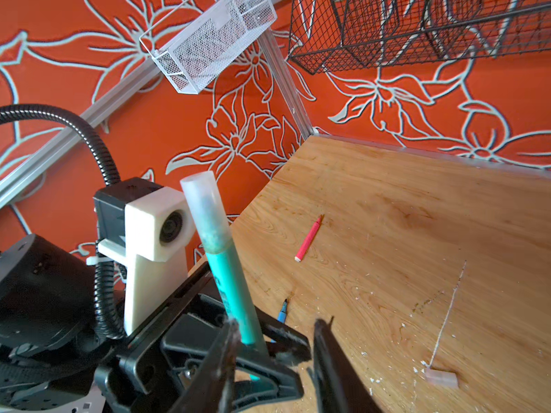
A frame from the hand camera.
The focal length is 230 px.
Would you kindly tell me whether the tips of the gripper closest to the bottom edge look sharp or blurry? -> They look blurry.
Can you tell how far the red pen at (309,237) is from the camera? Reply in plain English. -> 0.547 meters, roughly.
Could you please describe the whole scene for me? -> A black robotic gripper is in the foreground beside a small camera in a white mount, with a teal marker held at its jaws. Beyond it is a wooden tabletop with a few small items and scattered white crumbs on it. Behind the table is an orange-red wall with a white floral pattern, with mesh baskets near the top.
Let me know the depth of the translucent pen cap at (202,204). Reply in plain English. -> It's roughly 0.107 meters from the lens.
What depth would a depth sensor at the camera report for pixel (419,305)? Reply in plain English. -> Close to 0.375 meters.
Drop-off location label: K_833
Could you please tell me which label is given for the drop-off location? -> The drop-off location label is K_833.
